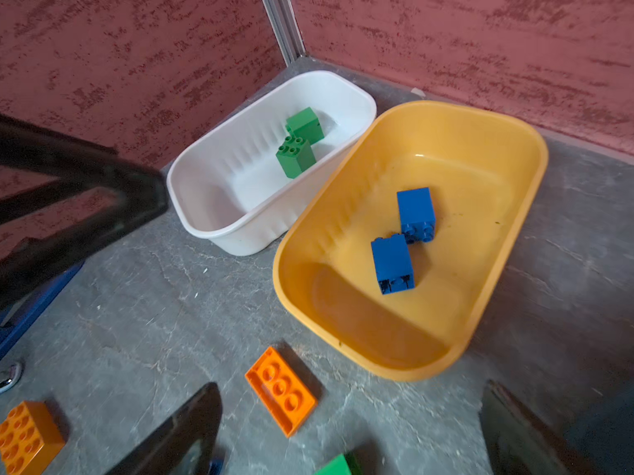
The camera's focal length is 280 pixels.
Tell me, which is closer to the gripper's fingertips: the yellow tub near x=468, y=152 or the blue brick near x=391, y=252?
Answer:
blue brick
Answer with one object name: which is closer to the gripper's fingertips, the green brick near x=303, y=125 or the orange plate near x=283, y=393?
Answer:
orange plate
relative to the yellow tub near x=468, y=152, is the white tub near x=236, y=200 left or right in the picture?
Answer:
left
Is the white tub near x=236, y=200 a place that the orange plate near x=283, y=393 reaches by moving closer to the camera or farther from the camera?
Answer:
farther
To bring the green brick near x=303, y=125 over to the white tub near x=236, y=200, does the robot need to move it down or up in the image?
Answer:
down
